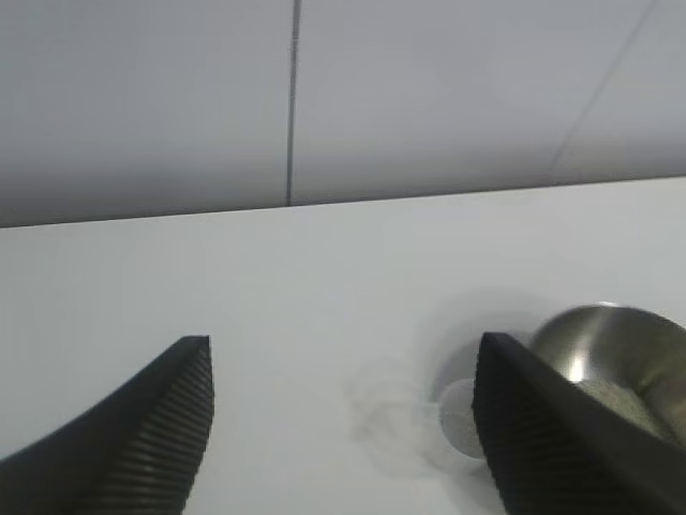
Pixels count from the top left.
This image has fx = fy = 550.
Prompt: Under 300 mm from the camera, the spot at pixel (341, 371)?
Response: no

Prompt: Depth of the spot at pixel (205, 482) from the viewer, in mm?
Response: 518

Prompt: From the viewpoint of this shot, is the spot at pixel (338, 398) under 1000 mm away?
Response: yes

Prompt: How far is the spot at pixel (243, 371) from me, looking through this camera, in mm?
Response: 579

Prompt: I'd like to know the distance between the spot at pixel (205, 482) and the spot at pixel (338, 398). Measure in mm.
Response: 148

